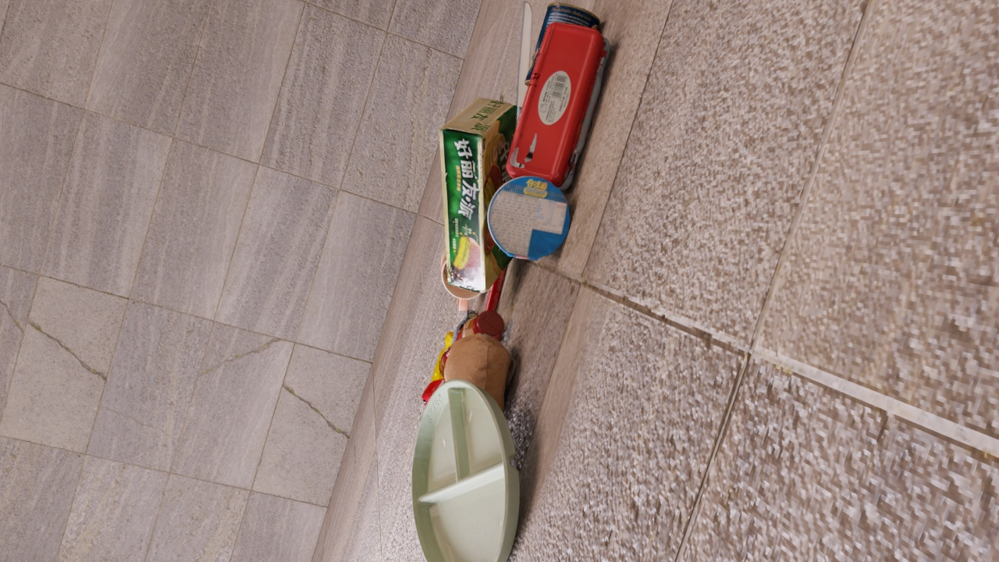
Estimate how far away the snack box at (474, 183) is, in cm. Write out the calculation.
Endpoints: (480, 98), (471, 291)
True span ≈ 26.1 cm
Apparent span = sqrt((480 - 471)^2 + (291 - 98)^2) = 193 px
Focal length ≈ 720 px
Depth = focal length * true span / apparent span = 720 * 26.1 / 193 = 97.4 cm
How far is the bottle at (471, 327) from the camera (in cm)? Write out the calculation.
Endpoints: (439, 363), (504, 322)
True span ≈ 11.2 cm
Apparent span = sqrt((504 - 439)^2 + (363 - 322)^2) = 77 px
Depth = focal length * true span / apparent span = 720 * 11.2 / 77 = 104.7 cm
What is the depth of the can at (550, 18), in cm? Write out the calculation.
Endpoints: (525, 78), (600, 21)
True span ≈ 12.8 cm
Apparent span = sqrt((600 - 525)^2 + (78 - 21)^2) = 94 px
Depth = focal length * true span / apparent span = 720 * 12.8 / 94 = 98.0 cm
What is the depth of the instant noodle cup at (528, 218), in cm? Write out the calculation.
Endpoints: (528, 176), (528, 260)
True span ≈ 10.5 cm
Apparent span = 260 - 176 = 84 px
Depth = focal length * true span / apparent span = 720 * 10.5 / 84 = 90.0 cm
